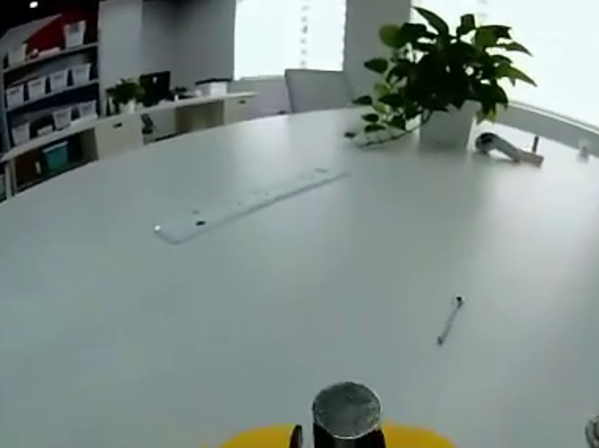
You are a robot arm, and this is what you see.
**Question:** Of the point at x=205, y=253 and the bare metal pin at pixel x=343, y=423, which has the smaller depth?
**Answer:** Looks like the bare metal pin at pixel x=343, y=423.

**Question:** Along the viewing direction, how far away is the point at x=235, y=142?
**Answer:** It's roughly 0.744 metres from the lens.

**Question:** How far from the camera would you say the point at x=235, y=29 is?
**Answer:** The depth is 3.858 metres.

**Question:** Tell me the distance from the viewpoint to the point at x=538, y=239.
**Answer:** 0.315 metres.

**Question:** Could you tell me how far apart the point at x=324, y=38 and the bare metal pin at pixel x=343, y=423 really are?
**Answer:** Straight line: 3.537 metres.

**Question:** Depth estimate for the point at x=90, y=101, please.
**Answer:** 3.939 metres from the camera.

